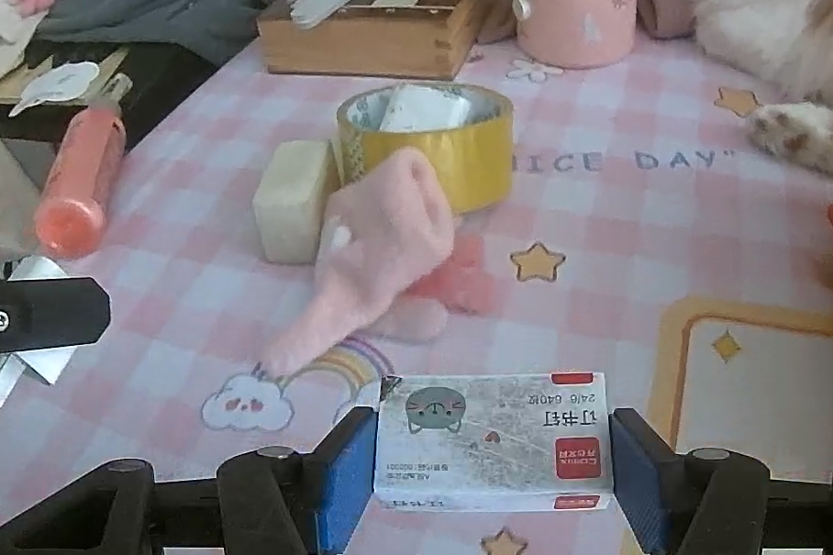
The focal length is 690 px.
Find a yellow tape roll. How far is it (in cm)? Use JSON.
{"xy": [436, 146], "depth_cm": 31.7}
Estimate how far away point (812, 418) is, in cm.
25.6
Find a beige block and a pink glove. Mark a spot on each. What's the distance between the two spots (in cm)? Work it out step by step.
Beige block: at (293, 212), depth ≈ 31.4 cm
Pink glove: at (375, 253), depth ≈ 28.6 cm
Offset across the image ≈ 4.9 cm
Depth offset = 31.4 - 28.6 = 2.8 cm
Straight-line distance = sqrt(offset across the image^2 + depth offset^2) = sqrt(4.9^2 + 2.8^2) = 5.6 cm
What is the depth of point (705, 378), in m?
0.275
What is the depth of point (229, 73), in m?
0.491
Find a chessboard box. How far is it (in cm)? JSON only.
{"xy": [394, 6], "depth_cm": 44.4}
